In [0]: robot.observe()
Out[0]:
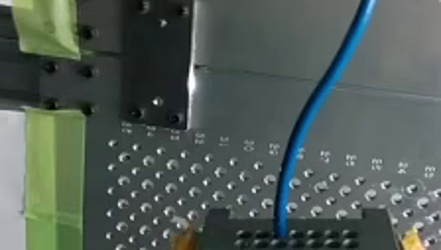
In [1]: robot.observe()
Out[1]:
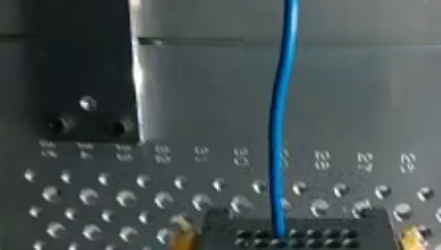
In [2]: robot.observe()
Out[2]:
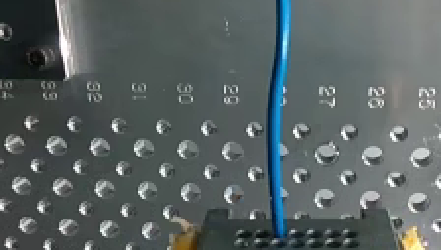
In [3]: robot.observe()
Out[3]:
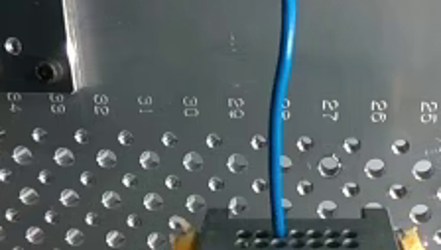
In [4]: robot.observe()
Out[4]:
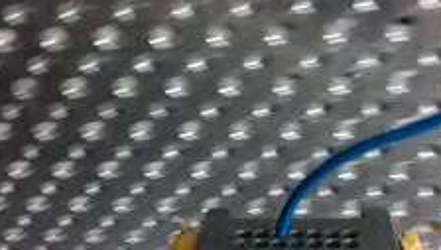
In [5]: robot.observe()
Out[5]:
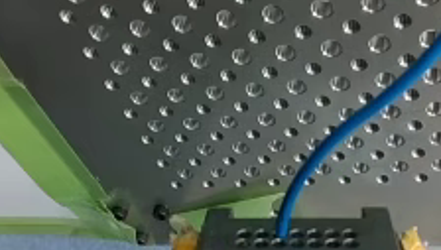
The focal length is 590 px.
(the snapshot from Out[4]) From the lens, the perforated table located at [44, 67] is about 23 cm away.
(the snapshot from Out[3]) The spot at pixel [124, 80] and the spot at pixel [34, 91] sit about 4 cm from each other.
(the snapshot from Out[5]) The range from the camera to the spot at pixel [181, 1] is 25 cm.
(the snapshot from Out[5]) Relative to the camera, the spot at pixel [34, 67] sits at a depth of 30 cm.
